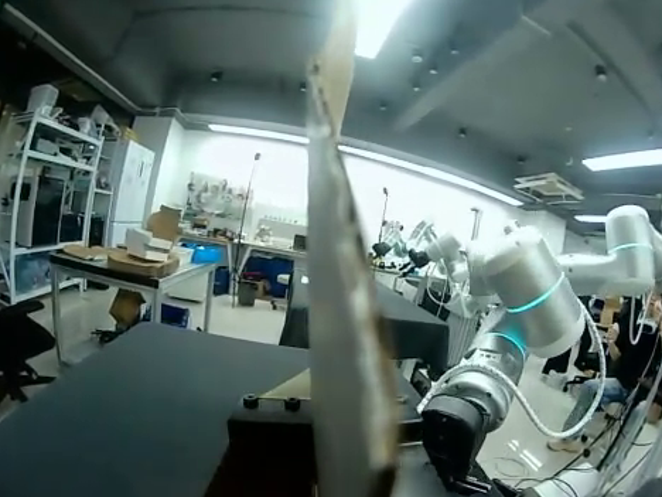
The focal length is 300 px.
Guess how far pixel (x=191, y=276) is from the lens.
5.3 ft
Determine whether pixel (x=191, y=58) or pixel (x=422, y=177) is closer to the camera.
pixel (x=191, y=58)
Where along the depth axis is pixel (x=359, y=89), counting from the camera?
12.5 ft
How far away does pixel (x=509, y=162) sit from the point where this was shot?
16.0 ft
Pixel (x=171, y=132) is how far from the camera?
12.8 ft
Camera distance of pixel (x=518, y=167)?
16.0 ft
